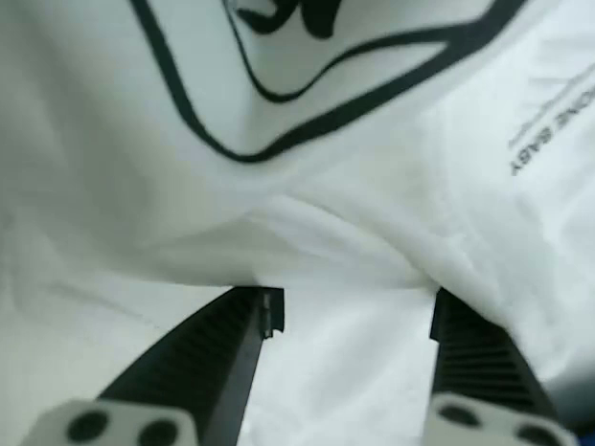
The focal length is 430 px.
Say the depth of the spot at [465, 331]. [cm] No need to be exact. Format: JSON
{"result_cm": 10}

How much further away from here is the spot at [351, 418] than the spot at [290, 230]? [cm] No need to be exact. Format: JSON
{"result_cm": 3}

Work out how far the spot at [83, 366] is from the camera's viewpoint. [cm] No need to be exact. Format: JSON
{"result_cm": 15}

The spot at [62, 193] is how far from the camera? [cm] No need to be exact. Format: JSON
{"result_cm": 12}

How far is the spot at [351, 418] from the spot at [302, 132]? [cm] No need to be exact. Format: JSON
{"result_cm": 11}

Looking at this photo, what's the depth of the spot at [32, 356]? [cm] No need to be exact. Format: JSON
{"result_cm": 15}

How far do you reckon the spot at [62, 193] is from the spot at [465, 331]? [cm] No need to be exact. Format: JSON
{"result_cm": 11}

